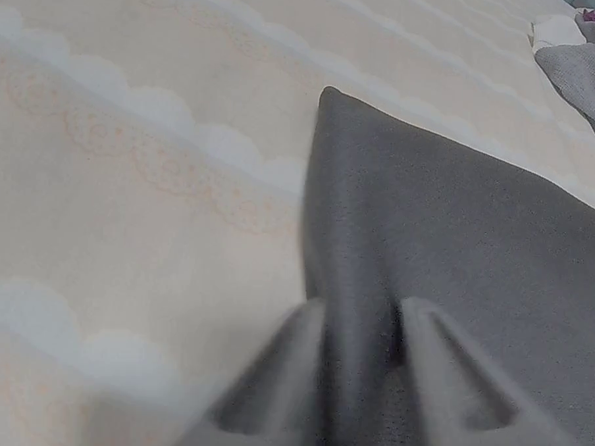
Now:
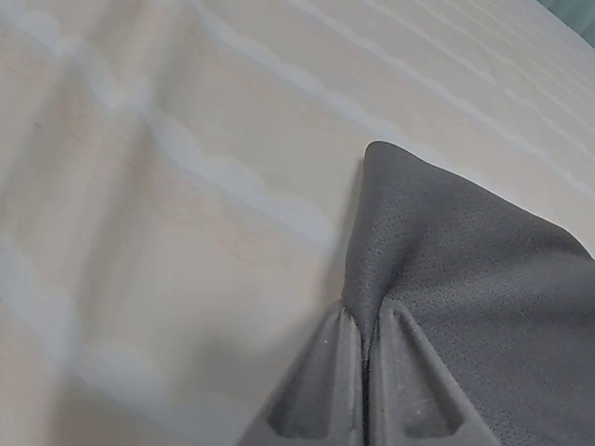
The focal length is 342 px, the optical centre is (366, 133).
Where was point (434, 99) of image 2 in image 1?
out of view
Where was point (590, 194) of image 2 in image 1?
[356, 4]
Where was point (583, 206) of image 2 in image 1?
[321, 4]
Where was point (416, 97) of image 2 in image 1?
out of view
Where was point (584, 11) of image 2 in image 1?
out of view
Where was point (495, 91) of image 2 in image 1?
out of view
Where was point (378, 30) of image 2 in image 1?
out of view
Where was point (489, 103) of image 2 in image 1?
out of view
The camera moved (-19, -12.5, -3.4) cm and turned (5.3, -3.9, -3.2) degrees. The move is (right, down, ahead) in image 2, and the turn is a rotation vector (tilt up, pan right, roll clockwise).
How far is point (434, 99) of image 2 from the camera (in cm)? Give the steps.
Same point in image 1: out of view, so can't triangulate
Depth by eye ≈ 23.8 cm
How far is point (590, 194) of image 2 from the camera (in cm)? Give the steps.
Same point in image 1: (356, 4)
Lens distortion: too large to triangulate
Depth by eye ≈ 27.5 cm
